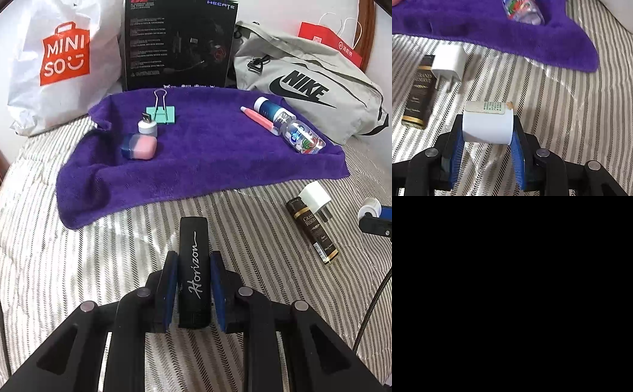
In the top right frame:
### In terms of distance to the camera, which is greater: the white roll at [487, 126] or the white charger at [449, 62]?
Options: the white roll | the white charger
the white charger

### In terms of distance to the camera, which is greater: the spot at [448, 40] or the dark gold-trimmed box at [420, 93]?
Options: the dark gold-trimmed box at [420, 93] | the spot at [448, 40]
the spot at [448, 40]

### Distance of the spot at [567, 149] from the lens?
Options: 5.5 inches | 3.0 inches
5.5 inches

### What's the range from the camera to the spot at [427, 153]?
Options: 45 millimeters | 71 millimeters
71 millimeters

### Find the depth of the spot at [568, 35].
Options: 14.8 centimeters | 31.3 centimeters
14.8 centimeters

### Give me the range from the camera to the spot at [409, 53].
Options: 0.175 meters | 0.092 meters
0.175 meters

